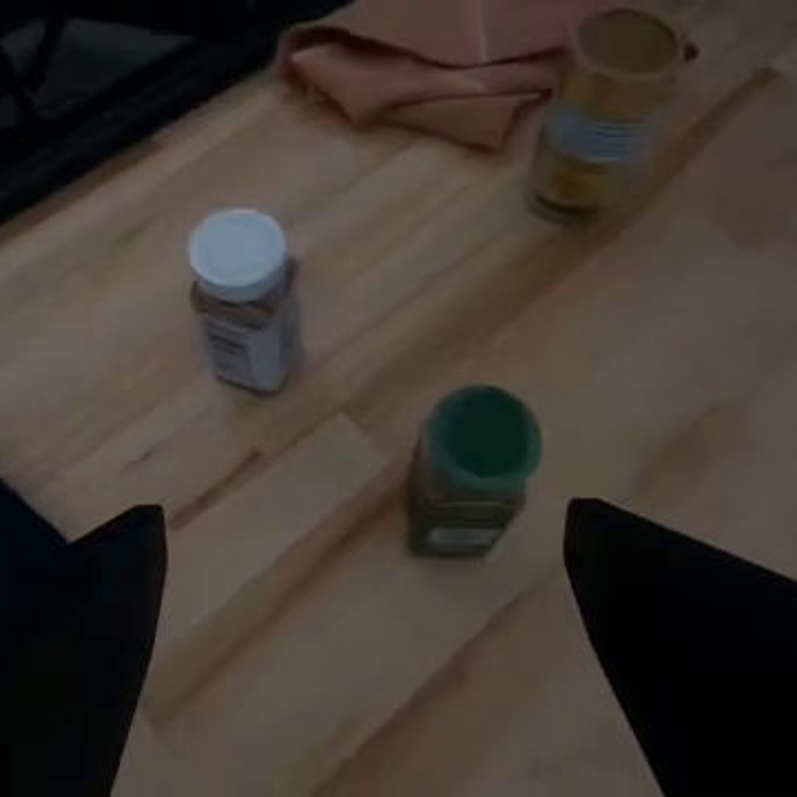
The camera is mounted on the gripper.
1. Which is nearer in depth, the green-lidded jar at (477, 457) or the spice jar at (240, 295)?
The green-lidded jar.
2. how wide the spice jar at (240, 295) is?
Around 4.8 centimeters.
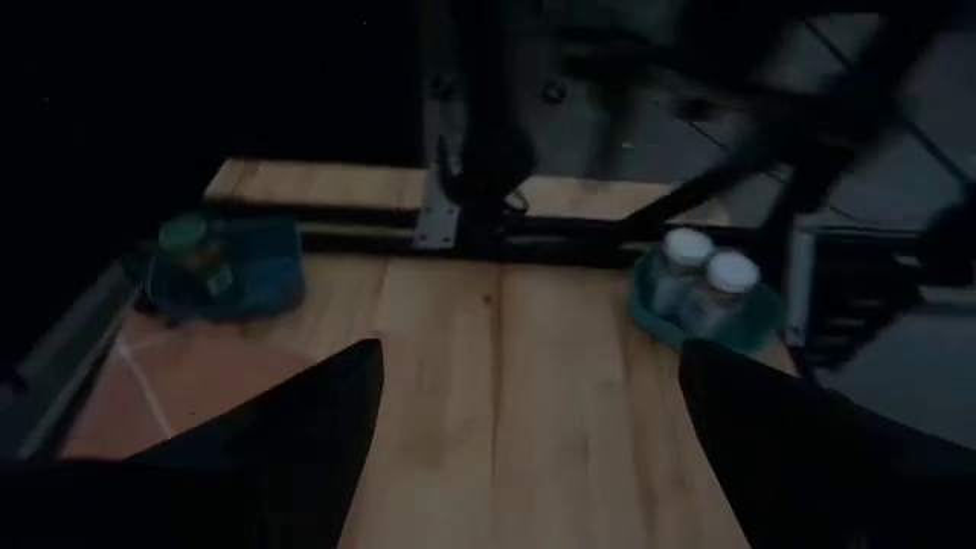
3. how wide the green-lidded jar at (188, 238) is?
Around 4.4 centimeters.
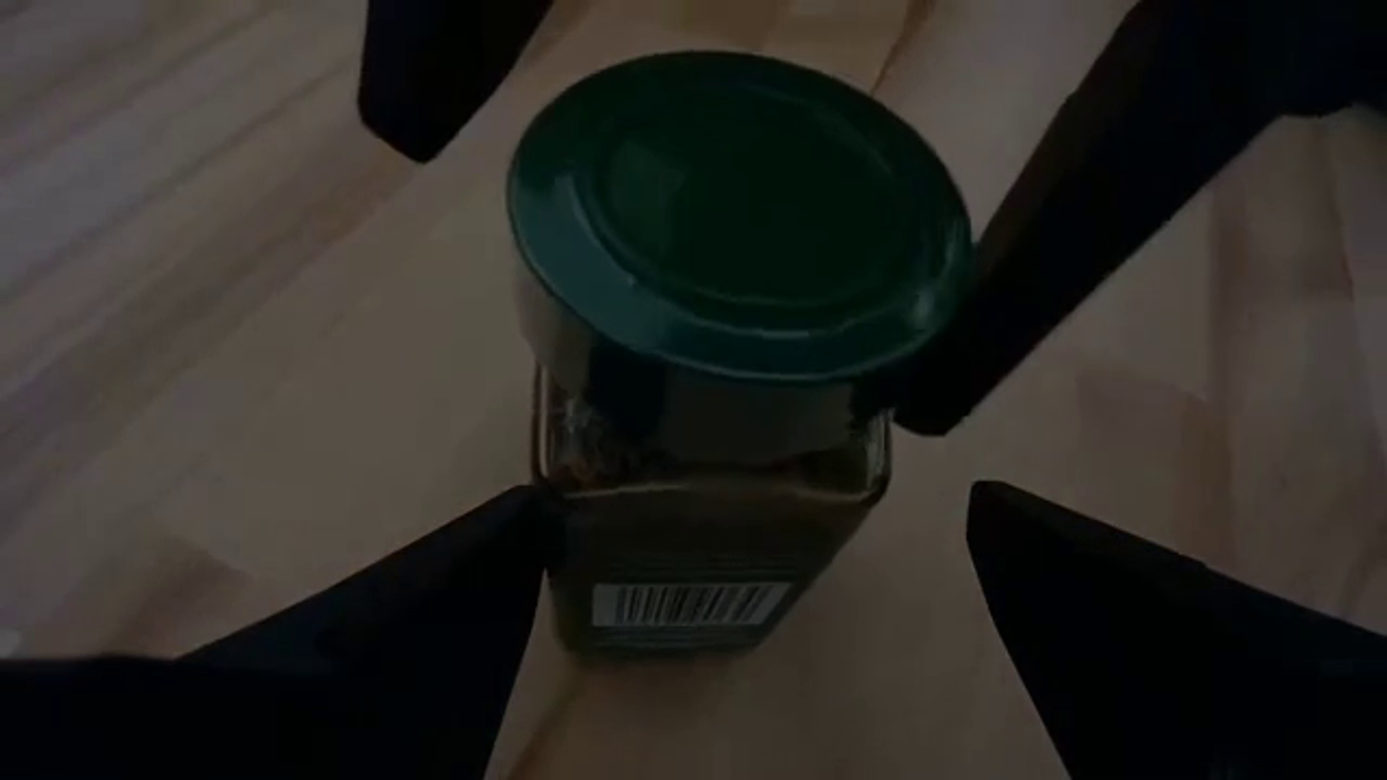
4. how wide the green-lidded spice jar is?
Around 3.7 centimeters.
